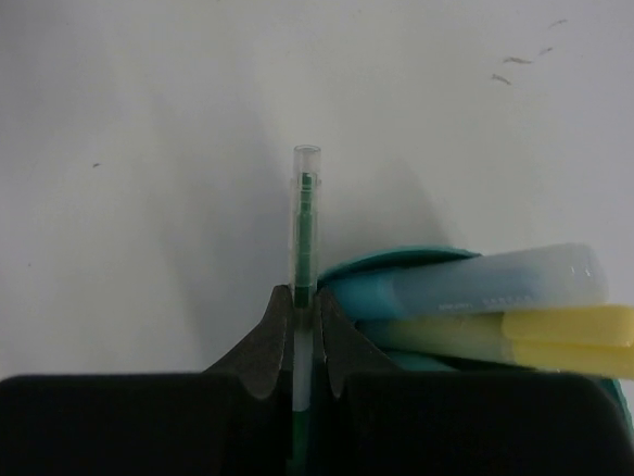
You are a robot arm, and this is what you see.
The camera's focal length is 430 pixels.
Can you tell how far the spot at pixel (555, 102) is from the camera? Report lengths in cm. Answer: Roughly 27.2 centimeters
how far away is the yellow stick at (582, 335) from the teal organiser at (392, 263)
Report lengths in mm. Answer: Roughly 72 millimeters
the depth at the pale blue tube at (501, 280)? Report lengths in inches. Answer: Roughly 5.9 inches
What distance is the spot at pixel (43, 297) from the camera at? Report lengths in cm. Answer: Roughly 24.7 centimeters
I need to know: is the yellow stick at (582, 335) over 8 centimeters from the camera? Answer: Yes
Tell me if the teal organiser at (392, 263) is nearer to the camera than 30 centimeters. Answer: Yes
